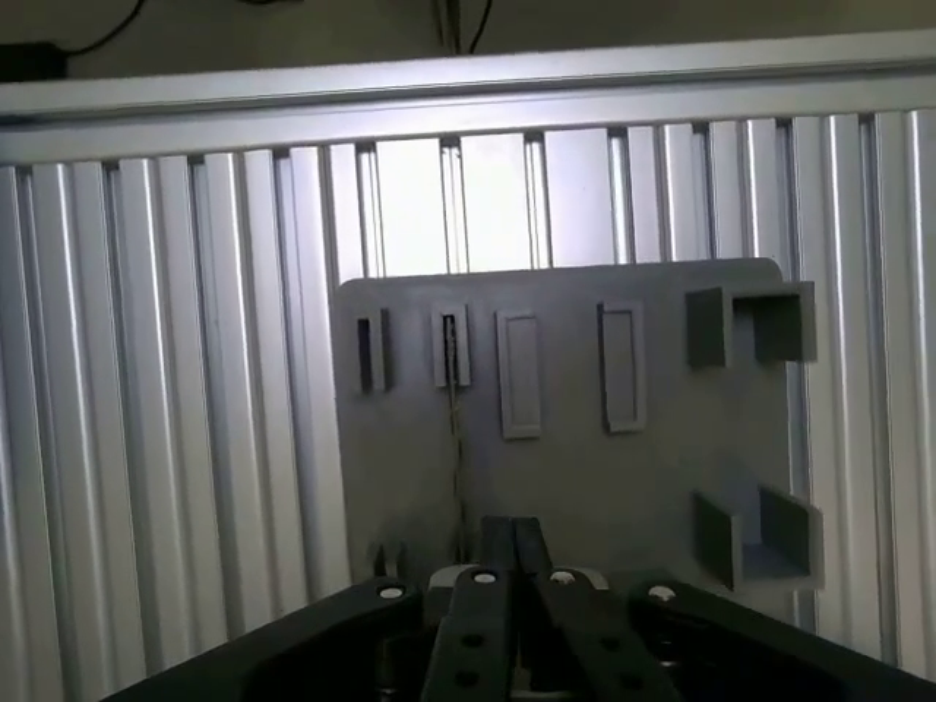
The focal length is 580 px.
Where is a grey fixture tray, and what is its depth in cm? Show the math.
Location: (622, 388)
Edge pixels: (341, 439), (786, 424)
Apparent span = sqrt((786 - 341)^2 + (439 - 424)^2) = 445 px
Actual span: about 20.8 cm
Depth = focal length * actual span / apparent span = 580 * 20.8 / 445 = 27.1 cm
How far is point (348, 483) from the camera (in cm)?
26.9
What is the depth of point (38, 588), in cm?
27.1
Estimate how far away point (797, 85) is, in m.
0.27
